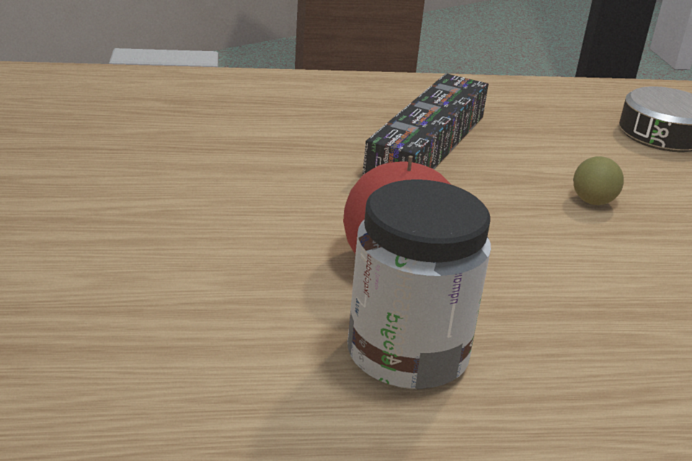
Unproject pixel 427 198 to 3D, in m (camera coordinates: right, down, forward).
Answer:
(0.045, -0.018, 0.476)

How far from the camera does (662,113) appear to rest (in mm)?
793

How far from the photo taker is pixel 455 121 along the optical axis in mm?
753

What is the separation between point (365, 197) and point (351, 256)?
6.7 centimetres

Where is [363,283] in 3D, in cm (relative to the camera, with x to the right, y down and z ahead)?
(1.0, 2.9, 47.2)

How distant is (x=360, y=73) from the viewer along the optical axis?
3.022ft

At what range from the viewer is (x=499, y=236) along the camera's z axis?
64.9 cm

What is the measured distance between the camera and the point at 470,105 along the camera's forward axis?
784 millimetres

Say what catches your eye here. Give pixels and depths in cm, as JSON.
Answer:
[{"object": "jar", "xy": [418, 282], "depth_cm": 44.9}]

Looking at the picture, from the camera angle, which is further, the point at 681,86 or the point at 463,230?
the point at 681,86

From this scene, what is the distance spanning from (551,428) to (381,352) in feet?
0.339

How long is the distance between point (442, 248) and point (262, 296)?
163 millimetres

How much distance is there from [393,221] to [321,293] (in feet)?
0.437

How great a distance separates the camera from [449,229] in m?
0.448

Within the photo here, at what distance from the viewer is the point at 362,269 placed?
470mm

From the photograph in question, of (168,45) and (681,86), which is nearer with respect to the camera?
(681,86)

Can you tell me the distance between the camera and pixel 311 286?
1.887 ft

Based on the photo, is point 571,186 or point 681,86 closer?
point 571,186
